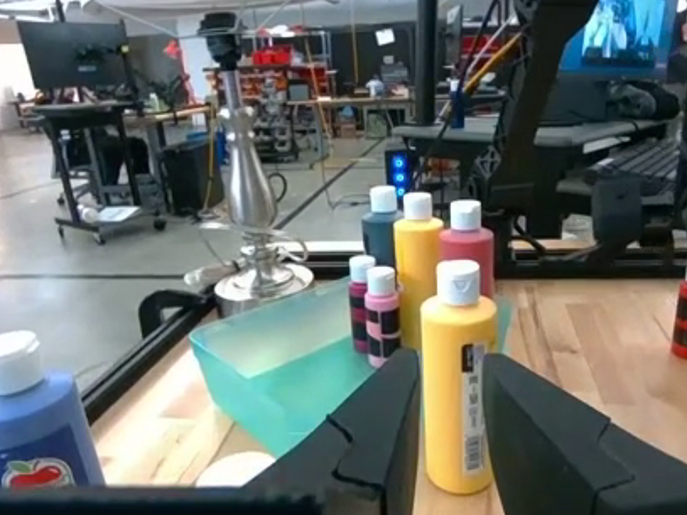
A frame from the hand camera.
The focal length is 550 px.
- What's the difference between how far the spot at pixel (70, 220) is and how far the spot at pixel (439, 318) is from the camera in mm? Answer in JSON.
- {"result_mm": 3492}
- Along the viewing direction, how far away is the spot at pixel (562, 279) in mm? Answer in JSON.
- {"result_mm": 708}
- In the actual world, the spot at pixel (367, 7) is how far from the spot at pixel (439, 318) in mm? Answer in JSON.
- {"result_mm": 5008}
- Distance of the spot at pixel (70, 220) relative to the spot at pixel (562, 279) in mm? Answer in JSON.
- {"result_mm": 3767}
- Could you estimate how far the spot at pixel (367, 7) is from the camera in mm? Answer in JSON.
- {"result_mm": 4828}
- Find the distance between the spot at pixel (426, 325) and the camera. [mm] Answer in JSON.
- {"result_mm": 346}
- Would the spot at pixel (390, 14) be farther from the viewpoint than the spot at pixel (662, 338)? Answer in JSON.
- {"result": true}
